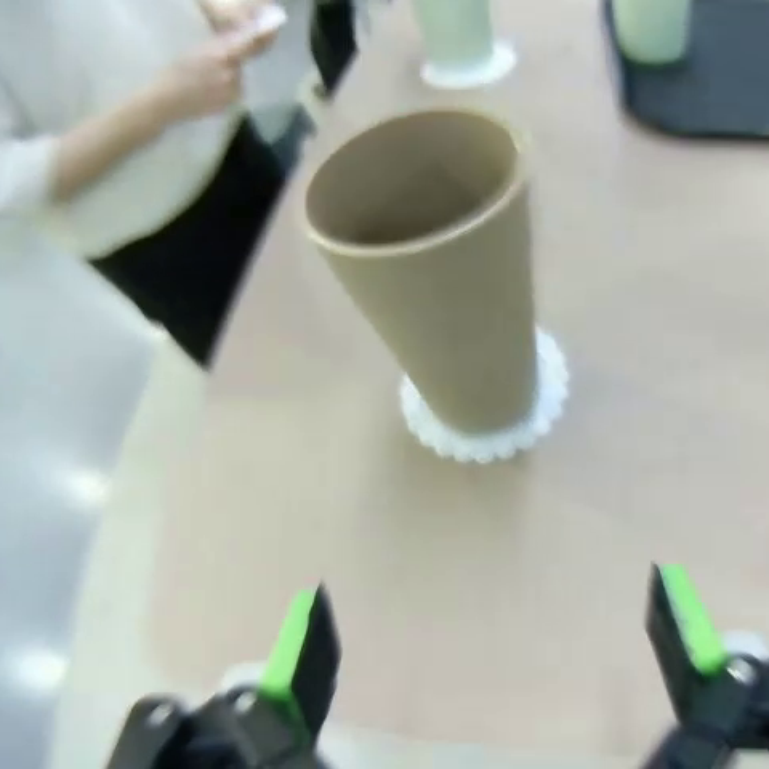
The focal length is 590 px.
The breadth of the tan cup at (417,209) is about 3in.
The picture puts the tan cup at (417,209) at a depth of 10in.
